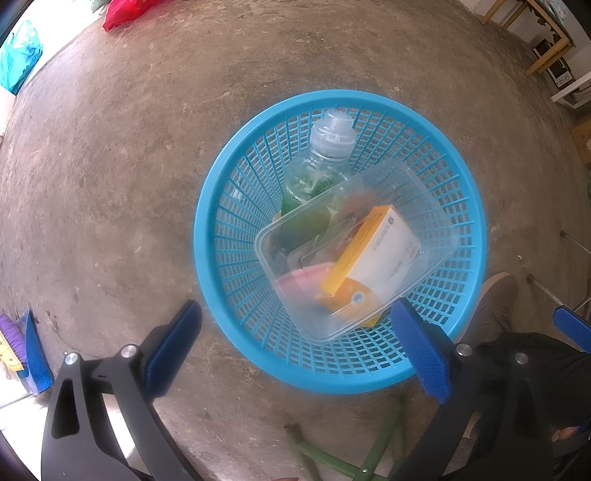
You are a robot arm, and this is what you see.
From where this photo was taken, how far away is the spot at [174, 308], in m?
0.337 metres
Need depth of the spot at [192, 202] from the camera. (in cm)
34.9 centimetres
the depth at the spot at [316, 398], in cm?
33.6 centimetres
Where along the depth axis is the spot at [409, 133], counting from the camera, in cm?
18.9 centimetres
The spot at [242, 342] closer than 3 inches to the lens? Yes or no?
no
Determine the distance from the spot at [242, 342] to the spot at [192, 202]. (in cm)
27.4 centimetres
